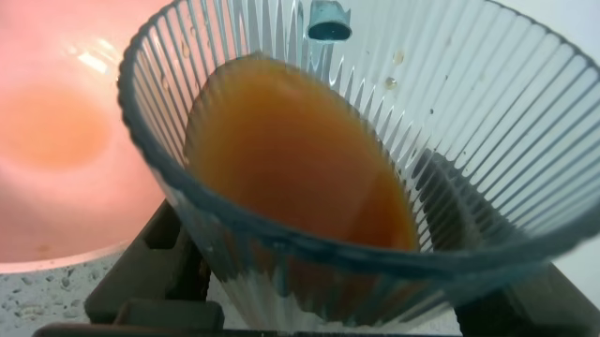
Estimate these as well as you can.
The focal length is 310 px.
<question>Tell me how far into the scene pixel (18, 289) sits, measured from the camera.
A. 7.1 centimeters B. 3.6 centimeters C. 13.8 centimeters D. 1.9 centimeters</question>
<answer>C</answer>
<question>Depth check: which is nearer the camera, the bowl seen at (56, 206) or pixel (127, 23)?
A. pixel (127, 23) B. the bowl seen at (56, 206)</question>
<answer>B</answer>
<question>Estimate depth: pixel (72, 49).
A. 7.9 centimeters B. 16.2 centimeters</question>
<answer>B</answer>
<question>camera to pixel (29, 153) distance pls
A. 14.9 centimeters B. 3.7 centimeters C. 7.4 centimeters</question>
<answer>A</answer>
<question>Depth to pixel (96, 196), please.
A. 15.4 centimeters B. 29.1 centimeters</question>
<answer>A</answer>
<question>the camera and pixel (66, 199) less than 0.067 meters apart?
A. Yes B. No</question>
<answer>B</answer>
